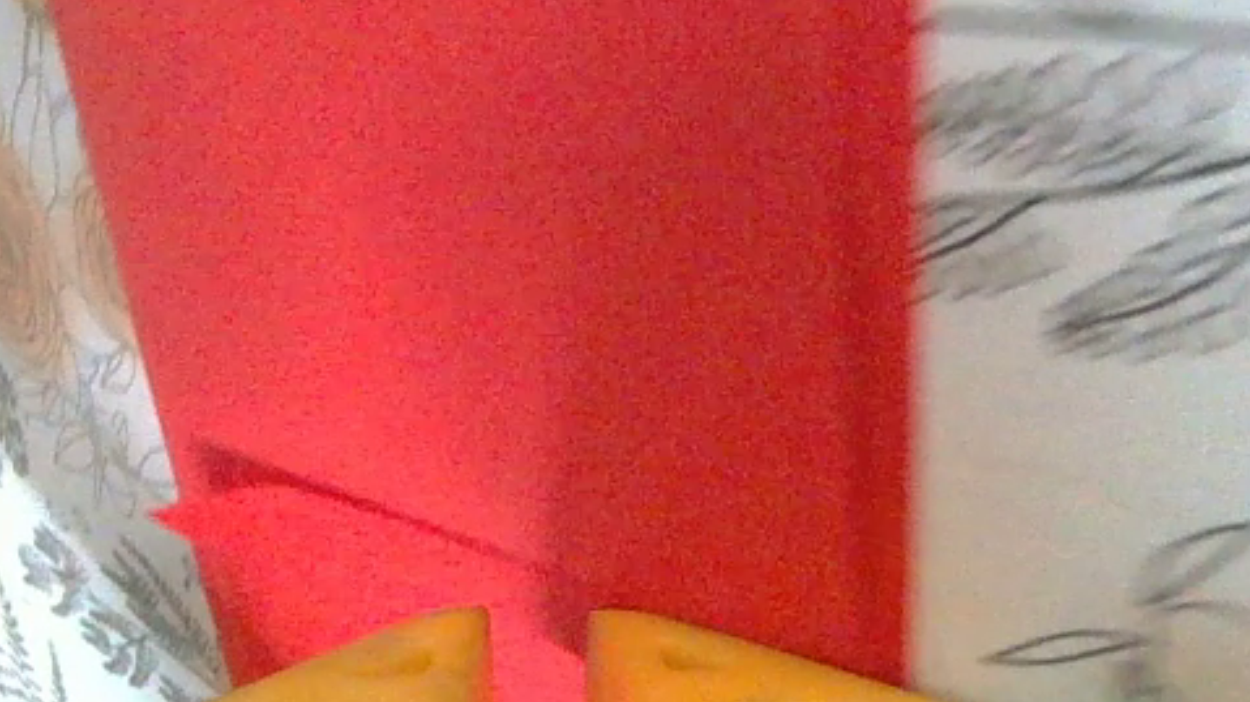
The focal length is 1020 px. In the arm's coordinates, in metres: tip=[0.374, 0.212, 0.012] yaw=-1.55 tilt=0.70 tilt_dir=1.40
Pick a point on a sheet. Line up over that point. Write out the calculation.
Sheet: pixel (486, 116)
Where the gripper would land: (574, 640)
Error right in the image: about -0.007 m
Error up in the image: about 0.049 m
Image right, in the arm's axes = (cos(yaw), sin(yaw)) = (cos(-1.55), sin(-1.55)) = (0.021, -1.000)
Image up, in the arm's axes = (-sin(yaw), cos(yaw)) = (1.000, 0.021)
Move = error right * image right + error up * image up = -0.007 * (0.021, -1.000) + 0.049 * (1.000, 0.021) = (0.049, 0.008) m
Target = tip + move = (0.374, 0.212) + (0.049, 0.008) = (0.423, 0.220) m
Length of the move = sqrt(0.049^2 + 0.008^2) = 0.050 m
Lined up before moving (within 0.02 m)? 0.050 >= 0.02, so no
